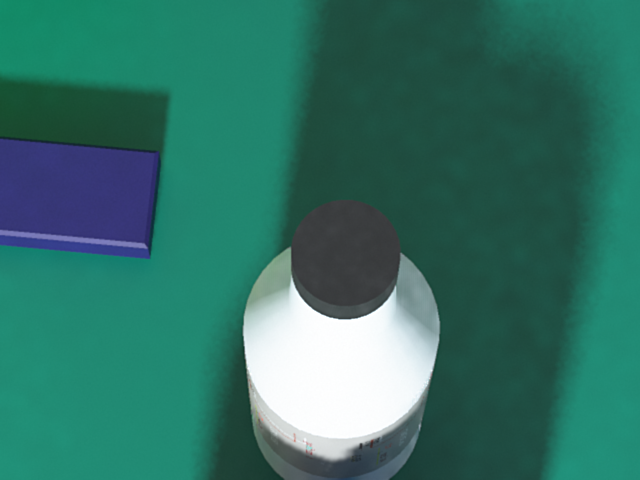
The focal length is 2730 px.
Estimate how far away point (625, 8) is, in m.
1.006
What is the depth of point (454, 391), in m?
0.970
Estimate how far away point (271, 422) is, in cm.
87.4
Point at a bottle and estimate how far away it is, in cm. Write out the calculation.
Pixel: (340, 349)
Edges: (244, 340), (438, 340)
Apparent span = 438 - 244 = 194 px
Actual span ≈ 5.9 cm
Depth = focal length × actual span / apparent span = 2730 × 5.9 / 194 = 83.0 cm
